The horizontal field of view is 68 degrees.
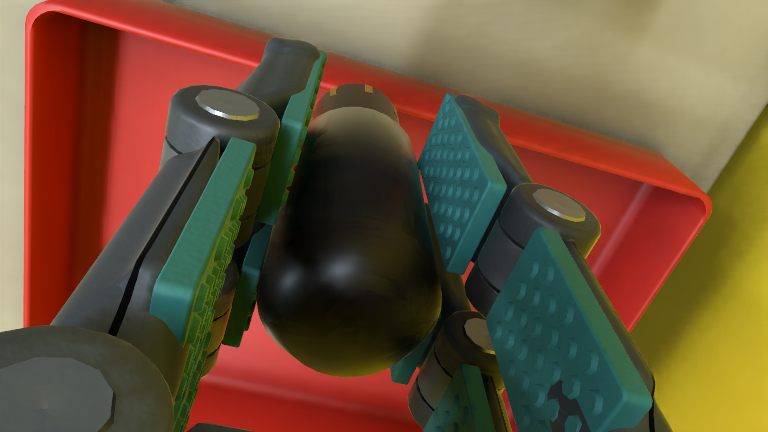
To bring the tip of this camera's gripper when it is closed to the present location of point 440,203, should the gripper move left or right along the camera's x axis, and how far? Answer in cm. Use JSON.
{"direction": "right", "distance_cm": 1.8}

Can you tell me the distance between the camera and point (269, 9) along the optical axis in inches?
8.99

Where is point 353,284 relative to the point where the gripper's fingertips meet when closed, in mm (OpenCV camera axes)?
(2, 14, -40)

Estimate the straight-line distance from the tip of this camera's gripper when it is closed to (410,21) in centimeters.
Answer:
12.9

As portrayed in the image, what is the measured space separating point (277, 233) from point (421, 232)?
25 millimetres

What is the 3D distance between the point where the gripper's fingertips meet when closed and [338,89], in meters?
0.046

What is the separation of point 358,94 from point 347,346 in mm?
82

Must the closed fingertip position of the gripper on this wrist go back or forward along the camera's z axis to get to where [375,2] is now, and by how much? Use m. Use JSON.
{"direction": "forward", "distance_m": 0.100}

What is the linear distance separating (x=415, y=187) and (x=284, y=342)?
0.042m

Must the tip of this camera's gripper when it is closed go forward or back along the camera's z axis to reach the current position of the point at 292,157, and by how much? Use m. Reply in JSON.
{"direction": "back", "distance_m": 0.036}

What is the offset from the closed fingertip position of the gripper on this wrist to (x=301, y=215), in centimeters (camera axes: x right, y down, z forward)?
(-0.8, 0.4, -3.1)

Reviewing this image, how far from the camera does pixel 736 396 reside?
24.1cm

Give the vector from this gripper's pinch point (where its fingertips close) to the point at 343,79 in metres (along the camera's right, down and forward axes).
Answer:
(-0.008, -0.045, 0.078)

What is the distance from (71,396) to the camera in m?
0.037

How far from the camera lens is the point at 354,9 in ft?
0.753

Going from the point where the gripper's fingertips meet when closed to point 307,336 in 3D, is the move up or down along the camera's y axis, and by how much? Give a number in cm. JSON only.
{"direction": "down", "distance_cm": 2.3}

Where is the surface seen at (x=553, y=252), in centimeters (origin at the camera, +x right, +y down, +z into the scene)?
(2.4, 0.5, 8.2)

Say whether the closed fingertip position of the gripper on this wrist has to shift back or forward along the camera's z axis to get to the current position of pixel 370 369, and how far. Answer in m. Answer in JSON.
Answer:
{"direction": "back", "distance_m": 0.030}

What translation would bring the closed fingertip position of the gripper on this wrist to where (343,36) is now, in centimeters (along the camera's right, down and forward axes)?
(-1.0, -7.0, 10.6)

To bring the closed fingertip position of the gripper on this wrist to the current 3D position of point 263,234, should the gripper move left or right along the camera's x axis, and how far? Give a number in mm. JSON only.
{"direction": "left", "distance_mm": 18}
